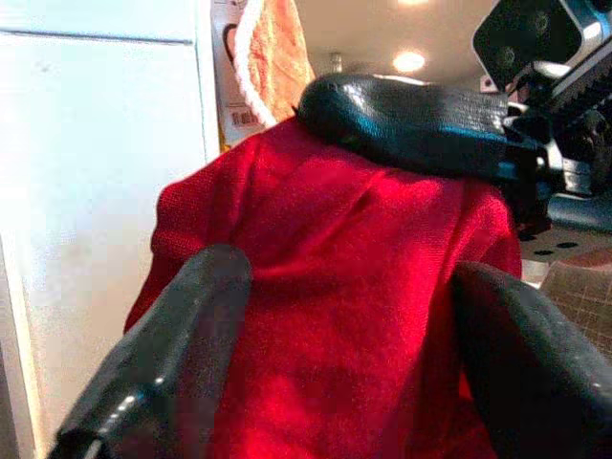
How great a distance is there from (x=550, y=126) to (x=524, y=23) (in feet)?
0.208

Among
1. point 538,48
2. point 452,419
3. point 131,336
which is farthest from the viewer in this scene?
point 538,48

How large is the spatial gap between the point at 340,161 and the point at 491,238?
4.6 cm

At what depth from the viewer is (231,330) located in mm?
86

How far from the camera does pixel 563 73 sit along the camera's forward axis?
126 millimetres

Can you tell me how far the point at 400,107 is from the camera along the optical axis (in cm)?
10.4

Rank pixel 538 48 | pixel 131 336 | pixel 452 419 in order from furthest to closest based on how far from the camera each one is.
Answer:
pixel 538 48, pixel 452 419, pixel 131 336

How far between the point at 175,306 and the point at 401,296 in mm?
50

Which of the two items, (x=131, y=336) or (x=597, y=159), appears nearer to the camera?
(x=131, y=336)

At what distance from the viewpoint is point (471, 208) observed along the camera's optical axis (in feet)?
0.339

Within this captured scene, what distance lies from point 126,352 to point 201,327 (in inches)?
0.48

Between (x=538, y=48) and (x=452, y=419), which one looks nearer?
(x=452, y=419)

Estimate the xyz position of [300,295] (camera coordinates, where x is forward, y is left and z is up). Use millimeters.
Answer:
(94, 2, -16)

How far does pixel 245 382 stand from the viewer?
87 millimetres

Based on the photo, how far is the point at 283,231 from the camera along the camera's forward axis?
100 millimetres

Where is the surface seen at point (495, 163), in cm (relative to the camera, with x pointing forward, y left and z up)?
(10.6, -5.1, 1.8)

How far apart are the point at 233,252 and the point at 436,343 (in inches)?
2.11

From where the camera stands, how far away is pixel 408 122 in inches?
4.04

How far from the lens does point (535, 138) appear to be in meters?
0.111

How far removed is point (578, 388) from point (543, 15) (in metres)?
0.140

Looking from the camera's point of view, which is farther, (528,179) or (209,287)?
(528,179)

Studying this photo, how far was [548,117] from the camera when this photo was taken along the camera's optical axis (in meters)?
0.116

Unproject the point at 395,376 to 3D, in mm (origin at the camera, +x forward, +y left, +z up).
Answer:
(84, -19, -32)
